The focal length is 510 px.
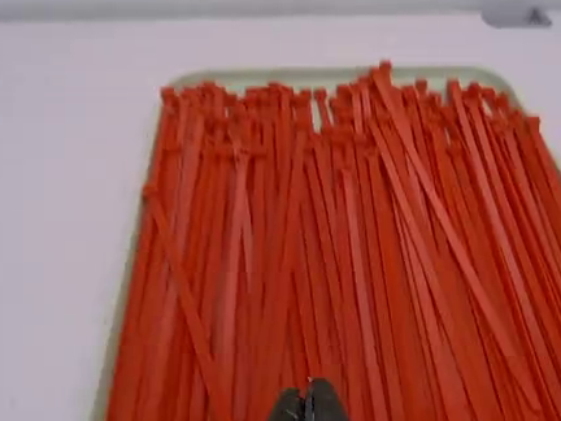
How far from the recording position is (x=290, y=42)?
460 millimetres

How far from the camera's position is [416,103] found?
1.224 ft

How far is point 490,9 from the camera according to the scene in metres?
0.522

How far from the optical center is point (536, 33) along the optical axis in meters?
0.471

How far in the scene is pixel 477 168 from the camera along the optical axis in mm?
321

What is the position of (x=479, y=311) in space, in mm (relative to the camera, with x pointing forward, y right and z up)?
(247, 100, -50)

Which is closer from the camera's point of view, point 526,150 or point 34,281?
point 34,281

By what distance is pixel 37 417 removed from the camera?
219 millimetres

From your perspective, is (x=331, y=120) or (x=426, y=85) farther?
(x=426, y=85)

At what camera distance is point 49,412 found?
0.722ft

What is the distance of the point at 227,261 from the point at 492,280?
140mm

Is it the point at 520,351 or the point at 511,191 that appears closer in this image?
the point at 520,351

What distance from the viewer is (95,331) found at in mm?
248

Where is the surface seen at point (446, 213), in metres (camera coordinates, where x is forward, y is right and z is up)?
(0.291, 0.096, -0.002)

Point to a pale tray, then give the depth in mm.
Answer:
[111, 351], 239 mm

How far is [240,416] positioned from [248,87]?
0.836 feet

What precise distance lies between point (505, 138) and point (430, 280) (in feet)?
0.471

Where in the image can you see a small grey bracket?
(514,18)

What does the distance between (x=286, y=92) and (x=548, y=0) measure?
33.2 cm
